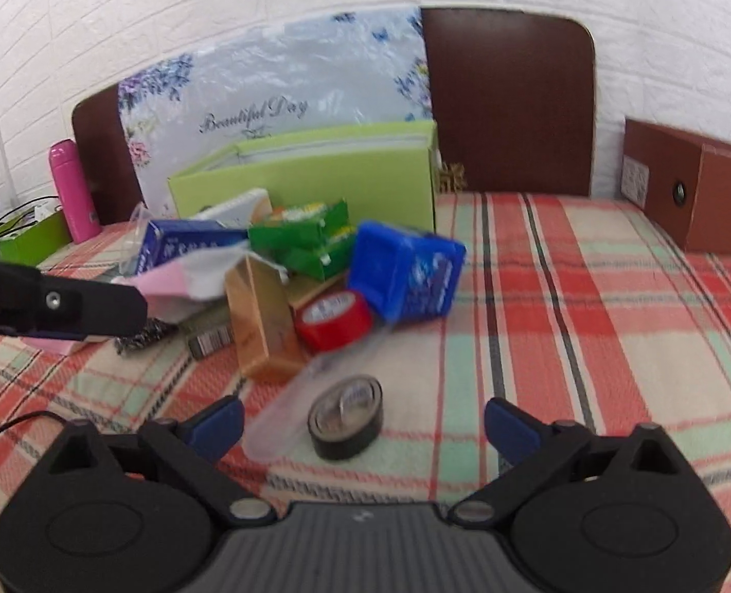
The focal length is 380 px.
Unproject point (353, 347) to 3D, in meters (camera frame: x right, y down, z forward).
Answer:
(-0.008, 0.033, 0.247)

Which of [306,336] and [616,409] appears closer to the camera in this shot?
[616,409]

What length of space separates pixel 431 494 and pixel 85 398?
24.9 cm

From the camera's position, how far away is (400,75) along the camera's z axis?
408 mm

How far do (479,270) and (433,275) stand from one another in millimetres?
88

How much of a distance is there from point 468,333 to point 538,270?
10.2 centimetres

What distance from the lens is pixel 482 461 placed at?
0.165 meters

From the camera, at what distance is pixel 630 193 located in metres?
0.391

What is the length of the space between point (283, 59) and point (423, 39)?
17.8cm

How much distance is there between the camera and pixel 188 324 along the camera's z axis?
24.5 centimetres

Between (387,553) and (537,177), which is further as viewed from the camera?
(537,177)

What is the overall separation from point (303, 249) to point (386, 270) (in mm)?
74

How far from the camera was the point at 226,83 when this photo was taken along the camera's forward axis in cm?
44.5

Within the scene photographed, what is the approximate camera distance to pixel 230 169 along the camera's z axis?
0.344m

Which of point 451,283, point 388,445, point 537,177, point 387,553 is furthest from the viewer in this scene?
point 537,177

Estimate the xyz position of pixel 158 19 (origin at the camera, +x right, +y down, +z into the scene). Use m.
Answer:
(-0.322, -0.439, 0.414)

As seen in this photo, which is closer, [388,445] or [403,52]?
[388,445]

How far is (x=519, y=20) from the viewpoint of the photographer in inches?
13.34

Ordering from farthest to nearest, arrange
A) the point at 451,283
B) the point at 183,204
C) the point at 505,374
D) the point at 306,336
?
1. the point at 183,204
2. the point at 451,283
3. the point at 306,336
4. the point at 505,374

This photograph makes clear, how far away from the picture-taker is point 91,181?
0.579 metres

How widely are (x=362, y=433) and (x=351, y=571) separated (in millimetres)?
134

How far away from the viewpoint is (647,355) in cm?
20.1

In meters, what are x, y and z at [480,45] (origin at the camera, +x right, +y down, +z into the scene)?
(0.136, -0.299, 0.368)
